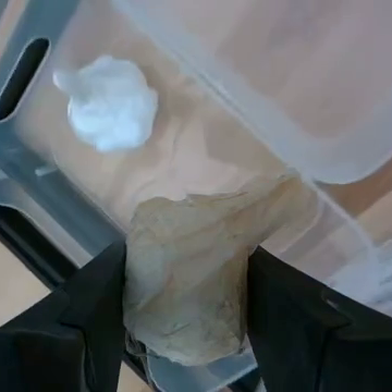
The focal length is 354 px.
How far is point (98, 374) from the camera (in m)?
0.064
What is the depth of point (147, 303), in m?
0.087
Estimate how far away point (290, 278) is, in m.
0.079
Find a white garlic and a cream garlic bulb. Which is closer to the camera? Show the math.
White garlic: pixel (112, 103), depth ≈ 19.4 cm
Cream garlic bulb: pixel (184, 273), depth ≈ 8.7 cm
Depths: 8.7 < 19.4
Closer: cream garlic bulb
